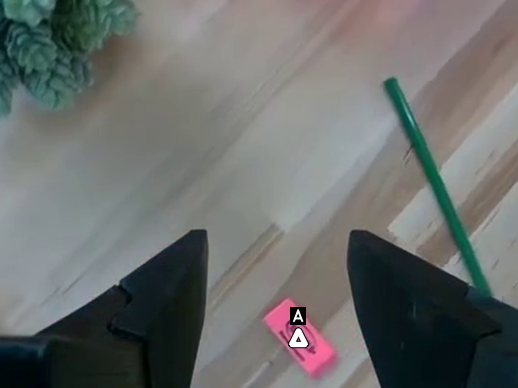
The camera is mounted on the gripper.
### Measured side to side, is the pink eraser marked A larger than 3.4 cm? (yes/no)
No.

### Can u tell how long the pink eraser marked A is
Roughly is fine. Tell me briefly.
Approximately 5 cm.

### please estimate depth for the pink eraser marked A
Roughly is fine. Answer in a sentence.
The pink eraser marked A sits about 27 cm away.

